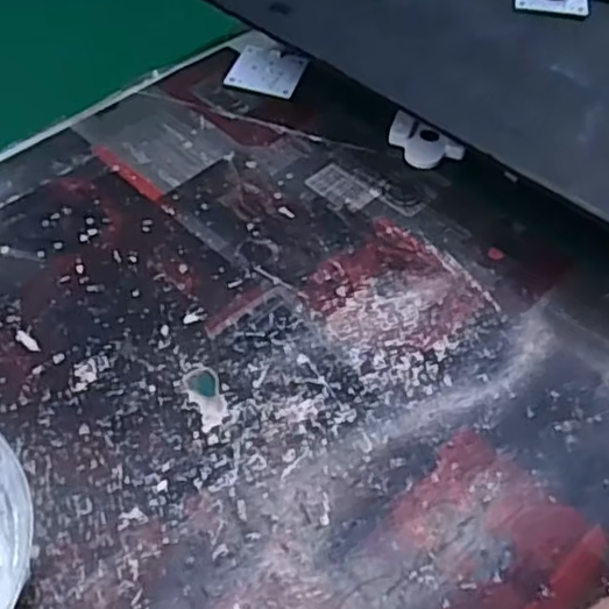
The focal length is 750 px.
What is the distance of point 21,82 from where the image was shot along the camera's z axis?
33.31 inches

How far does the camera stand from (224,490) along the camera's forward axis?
292mm

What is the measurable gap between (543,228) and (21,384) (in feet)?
0.86

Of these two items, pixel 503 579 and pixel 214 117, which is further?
pixel 214 117

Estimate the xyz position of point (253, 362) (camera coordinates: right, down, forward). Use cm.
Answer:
(-2.2, 2.6, 32.8)

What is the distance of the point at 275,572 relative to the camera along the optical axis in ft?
0.90

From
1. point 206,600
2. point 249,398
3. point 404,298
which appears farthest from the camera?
point 404,298

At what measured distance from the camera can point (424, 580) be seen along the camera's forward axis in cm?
27.1

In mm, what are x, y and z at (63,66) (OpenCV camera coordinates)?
(-272, -268, 847)

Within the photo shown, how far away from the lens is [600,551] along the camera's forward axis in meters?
0.28

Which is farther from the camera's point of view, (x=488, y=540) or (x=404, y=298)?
(x=404, y=298)

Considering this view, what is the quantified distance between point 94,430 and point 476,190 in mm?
231

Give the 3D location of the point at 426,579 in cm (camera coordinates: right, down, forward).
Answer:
(4.5, 10.0, 27.2)

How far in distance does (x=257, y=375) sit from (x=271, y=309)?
37 millimetres

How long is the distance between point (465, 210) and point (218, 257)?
13.2cm

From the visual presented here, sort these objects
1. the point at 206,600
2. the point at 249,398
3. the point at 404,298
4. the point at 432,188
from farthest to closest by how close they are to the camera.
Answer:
the point at 432,188 → the point at 404,298 → the point at 249,398 → the point at 206,600

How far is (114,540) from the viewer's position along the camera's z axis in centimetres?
28.0

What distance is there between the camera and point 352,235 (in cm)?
37.9

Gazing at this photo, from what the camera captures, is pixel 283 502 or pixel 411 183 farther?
pixel 411 183

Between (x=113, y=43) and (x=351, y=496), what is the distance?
70.5cm

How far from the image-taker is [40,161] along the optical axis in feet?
1.34

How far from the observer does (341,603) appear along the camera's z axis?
26.7 cm

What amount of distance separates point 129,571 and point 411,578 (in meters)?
0.10
